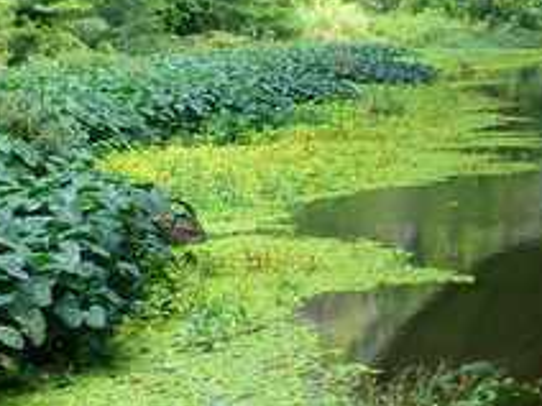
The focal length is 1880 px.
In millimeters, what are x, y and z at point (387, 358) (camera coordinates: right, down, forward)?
(684, 916, 11125)

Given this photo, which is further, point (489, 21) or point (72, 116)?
point (489, 21)

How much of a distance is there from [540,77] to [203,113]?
18.2 meters

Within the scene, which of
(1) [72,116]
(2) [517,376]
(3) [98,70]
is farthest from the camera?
(3) [98,70]

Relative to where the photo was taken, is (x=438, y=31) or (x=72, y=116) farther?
(x=438, y=31)

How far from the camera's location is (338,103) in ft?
110

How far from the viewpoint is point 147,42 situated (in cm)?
3954

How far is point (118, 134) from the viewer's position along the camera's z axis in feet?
80.9

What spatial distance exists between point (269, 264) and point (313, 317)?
88.8 inches

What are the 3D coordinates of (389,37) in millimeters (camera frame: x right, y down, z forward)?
(3779, -5290, 59656)

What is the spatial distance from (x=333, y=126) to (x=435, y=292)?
1544 cm

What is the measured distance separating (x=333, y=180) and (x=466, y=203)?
2465mm

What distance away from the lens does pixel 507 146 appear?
25520 millimetres

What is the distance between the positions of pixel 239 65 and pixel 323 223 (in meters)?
16.0

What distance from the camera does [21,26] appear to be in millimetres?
33883

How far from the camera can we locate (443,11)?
6951 centimetres

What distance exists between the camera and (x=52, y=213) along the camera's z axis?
499 inches

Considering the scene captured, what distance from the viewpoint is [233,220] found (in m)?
17.5

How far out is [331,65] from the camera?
3875 cm

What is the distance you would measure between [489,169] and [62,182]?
30.5 feet

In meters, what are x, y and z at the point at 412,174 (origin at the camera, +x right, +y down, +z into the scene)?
(1.64, -0.33, 21.74)

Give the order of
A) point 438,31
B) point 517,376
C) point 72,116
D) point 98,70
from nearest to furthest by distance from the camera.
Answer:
point 517,376 < point 72,116 < point 98,70 < point 438,31
